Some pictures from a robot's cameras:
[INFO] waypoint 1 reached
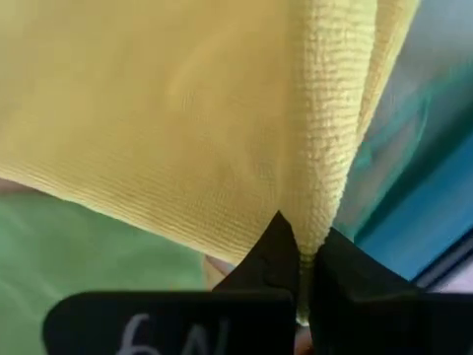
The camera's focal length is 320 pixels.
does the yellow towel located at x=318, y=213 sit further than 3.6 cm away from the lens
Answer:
yep
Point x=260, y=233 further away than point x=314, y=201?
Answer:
yep
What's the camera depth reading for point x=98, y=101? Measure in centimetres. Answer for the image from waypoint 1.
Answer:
18.1
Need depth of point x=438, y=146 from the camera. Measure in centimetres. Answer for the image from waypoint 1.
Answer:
19.3
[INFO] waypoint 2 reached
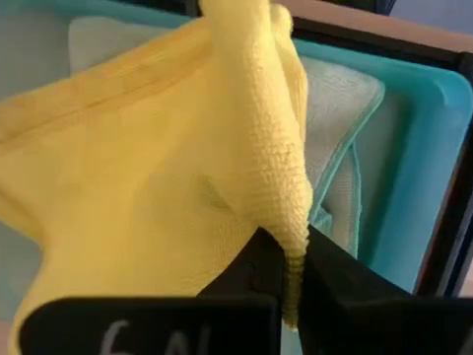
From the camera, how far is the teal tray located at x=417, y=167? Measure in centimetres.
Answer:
20.0
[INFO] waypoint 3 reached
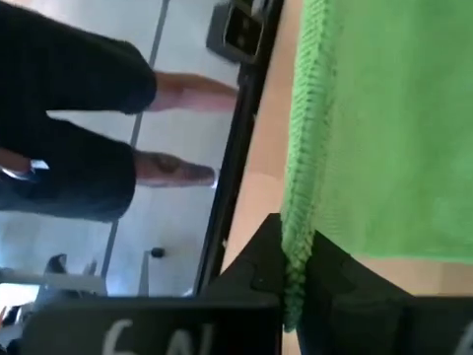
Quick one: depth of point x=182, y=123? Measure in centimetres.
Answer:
175.3
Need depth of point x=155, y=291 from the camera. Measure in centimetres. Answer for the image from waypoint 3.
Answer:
171.5
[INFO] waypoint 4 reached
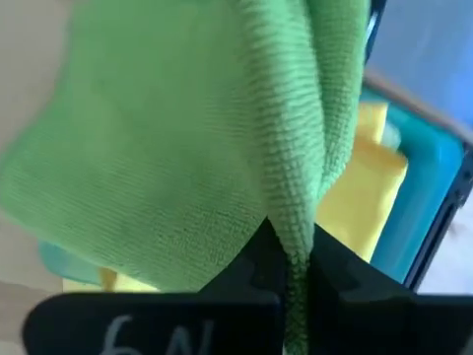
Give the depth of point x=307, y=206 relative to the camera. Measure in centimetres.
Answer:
8.5
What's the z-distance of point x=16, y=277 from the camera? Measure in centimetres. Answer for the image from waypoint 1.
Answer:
27.0
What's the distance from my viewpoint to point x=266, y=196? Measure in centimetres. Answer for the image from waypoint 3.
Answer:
30.1
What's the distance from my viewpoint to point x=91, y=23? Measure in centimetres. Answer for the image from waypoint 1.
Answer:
19.2
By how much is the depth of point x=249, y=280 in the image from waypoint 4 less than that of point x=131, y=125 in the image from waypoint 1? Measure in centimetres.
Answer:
10.3
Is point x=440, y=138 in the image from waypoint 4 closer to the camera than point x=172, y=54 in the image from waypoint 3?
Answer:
yep
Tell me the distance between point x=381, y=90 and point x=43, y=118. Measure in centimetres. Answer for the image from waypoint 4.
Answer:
24.3
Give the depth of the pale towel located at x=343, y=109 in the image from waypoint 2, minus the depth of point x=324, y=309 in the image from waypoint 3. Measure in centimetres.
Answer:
11.9
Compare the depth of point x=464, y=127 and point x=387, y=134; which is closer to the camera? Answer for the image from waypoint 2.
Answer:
point x=464, y=127
